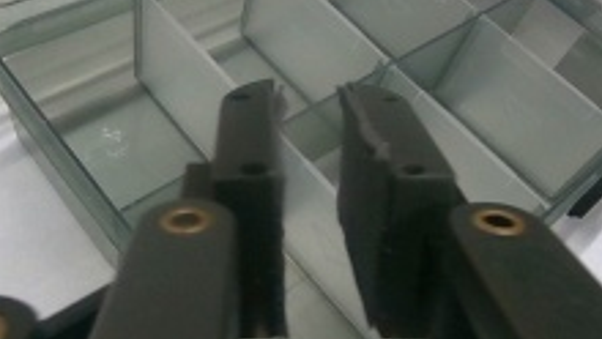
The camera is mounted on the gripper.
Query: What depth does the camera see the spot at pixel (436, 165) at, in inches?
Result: Approx. 3.5 inches.
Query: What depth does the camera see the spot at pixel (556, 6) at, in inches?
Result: Approx. 9.5 inches.
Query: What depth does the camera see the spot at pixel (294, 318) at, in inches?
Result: Approx. 6.9 inches.
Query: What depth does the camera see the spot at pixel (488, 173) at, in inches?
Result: Approx. 6.9 inches.
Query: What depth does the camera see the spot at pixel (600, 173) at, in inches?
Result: Approx. 7.3 inches.
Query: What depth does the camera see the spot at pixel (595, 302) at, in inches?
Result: Approx. 2.6 inches.
